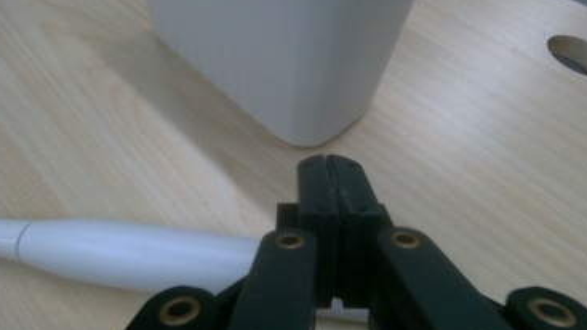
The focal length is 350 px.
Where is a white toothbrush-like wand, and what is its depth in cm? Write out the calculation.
Position in the image: (130, 252)
Edges: (101, 284), (108, 221)
Span in the image = √((108 − 101)² + (284 − 221)²) = 63 px
Actual span ≈ 2.3 cm
Distance from the camera = focal length × actual span / span in the image = 350 × 2.3 / 63 = 12.8 cm
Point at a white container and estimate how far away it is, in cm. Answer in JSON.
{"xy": [283, 40], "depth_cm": 13.2}
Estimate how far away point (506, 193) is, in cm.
18.4
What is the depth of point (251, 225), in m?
0.159
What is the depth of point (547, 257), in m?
0.165
